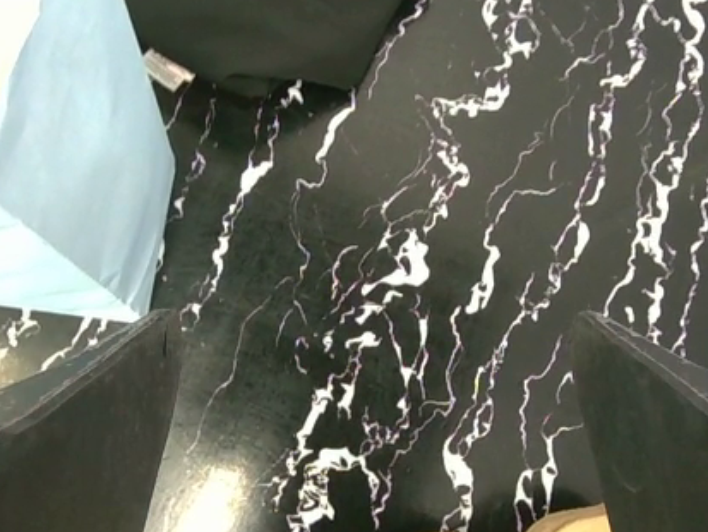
Query: Depth estimate for the spot at pixel (455, 275), please. Use cm. Leave out the unit.
Result: 47.1
Query: Along the viewing direction, how far away is the spot at pixel (90, 112), in cm? Leave out the unit.
Result: 24.9
Query: What is the true 3D distance from the spot at pixel (455, 275) to the spot at pixel (90, 112), in cm? Leave out the unit.
Result: 28.6
Query: Need depth of the spot at pixel (666, 328) from the camera. Use cm. Leave out the unit.
Result: 48.3
Query: Could you estimate how far the spot at pixel (31, 189) is from the camera, in cm? Leave out the unit.
Result: 21.5
Query: Need depth of the spot at pixel (583, 40) from the camera. Use cm. Leave out the unit.
Result: 53.0
Query: Compute the norm of the vector from the spot at pixel (648, 169) to the spot at pixel (583, 40). Use cm. Leave out the unit.
Result: 11.8
Query: i need the depth for the spot at pixel (648, 169)
Use cm. Leave out the unit.
Result: 51.1
